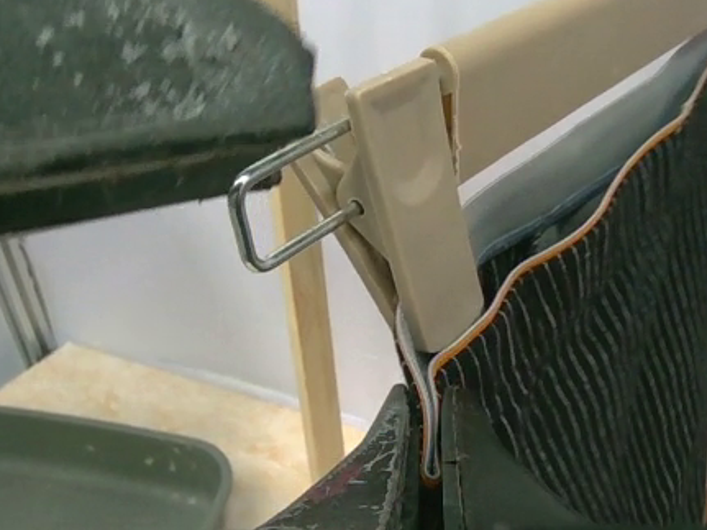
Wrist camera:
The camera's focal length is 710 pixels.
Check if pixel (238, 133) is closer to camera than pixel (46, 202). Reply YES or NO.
YES
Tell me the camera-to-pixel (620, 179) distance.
approx. 167 mm
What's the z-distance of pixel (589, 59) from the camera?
approx. 157 mm
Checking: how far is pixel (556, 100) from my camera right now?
approx. 151 mm
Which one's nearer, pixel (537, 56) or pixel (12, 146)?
pixel (12, 146)
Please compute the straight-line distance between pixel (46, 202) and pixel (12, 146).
approx. 93 mm
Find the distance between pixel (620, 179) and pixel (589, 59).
approx. 30 mm
